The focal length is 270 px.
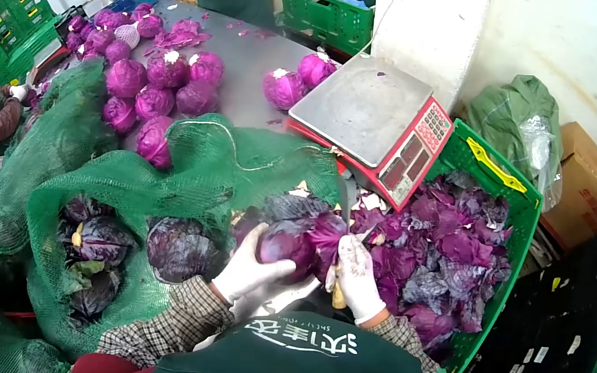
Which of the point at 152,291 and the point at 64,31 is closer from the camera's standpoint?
the point at 152,291

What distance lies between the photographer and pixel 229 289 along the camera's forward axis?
0.369 meters

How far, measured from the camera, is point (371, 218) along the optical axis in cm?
53.3

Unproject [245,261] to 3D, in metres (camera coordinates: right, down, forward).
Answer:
(-0.078, 0.114, 0.397)

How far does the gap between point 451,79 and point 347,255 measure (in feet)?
3.437

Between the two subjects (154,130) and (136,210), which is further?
(154,130)

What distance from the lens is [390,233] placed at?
0.549 m

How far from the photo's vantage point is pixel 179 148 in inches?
21.08

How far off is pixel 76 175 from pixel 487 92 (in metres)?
1.414

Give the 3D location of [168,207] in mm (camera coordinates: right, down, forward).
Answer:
(-221, 38, 429)

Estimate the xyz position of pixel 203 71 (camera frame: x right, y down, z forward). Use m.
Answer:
(-0.259, -0.318, 0.674)

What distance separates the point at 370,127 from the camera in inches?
20.77

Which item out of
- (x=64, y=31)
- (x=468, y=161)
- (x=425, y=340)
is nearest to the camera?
(x=425, y=340)

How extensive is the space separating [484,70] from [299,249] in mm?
1418

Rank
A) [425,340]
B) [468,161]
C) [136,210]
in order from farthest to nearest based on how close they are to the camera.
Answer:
1. [468,161]
2. [425,340]
3. [136,210]

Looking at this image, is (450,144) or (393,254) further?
(450,144)

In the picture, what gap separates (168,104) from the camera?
2.202 ft

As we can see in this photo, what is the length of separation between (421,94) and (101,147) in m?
0.815

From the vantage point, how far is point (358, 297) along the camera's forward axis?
1.167ft

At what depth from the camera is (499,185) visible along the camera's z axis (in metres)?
0.742

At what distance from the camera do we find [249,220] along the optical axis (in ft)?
1.675

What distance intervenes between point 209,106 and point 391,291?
622 millimetres

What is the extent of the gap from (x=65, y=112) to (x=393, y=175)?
2.679 ft
